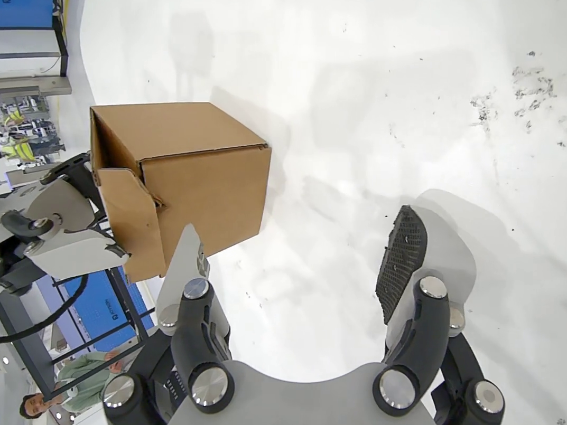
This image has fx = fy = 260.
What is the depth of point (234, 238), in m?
0.194
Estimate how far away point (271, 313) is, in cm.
24.9
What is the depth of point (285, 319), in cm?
23.4
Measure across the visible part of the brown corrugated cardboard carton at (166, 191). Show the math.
Physical span ≈ 9.3 cm
Opposite edges: (101, 194), (266, 187)
Span in the image = √((266 - 101)² + (194 - 187)²) = 165 px
